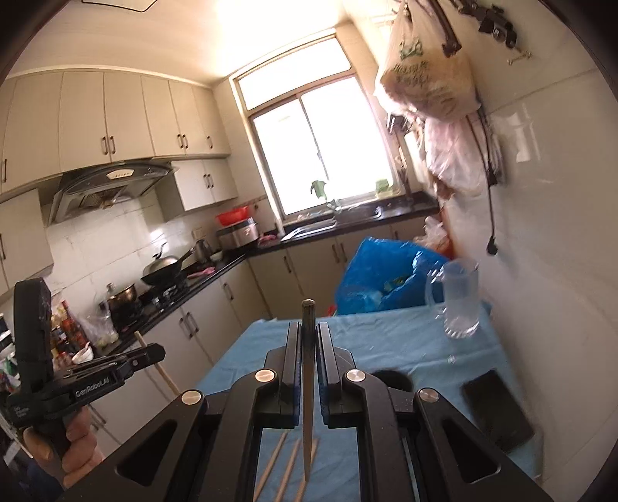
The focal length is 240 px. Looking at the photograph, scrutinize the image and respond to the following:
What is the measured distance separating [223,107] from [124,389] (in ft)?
8.23

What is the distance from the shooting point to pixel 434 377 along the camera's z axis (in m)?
0.35

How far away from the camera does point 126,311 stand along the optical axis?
1023 mm

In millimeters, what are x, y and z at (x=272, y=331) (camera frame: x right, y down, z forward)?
(-99, 197, 699)

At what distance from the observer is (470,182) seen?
49.1 centimetres

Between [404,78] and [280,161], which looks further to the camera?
[280,161]

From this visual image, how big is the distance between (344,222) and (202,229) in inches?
53.60

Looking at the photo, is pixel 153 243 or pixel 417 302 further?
pixel 153 243

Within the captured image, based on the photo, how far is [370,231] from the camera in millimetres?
1459

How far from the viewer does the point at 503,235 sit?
1.501 feet

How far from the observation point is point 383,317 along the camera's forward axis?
0.59 m

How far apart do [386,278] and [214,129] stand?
2.08m

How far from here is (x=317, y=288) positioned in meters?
1.74

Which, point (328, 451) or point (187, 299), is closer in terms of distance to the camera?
point (328, 451)

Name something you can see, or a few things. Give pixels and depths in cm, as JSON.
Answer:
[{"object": "darker chopstick", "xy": [308, 390], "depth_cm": 11.4}]

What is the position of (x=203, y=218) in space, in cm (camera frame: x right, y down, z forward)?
(-99.0, -47.4, 214.5)

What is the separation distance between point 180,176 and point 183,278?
2.636 ft

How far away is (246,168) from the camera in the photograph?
2.12 metres
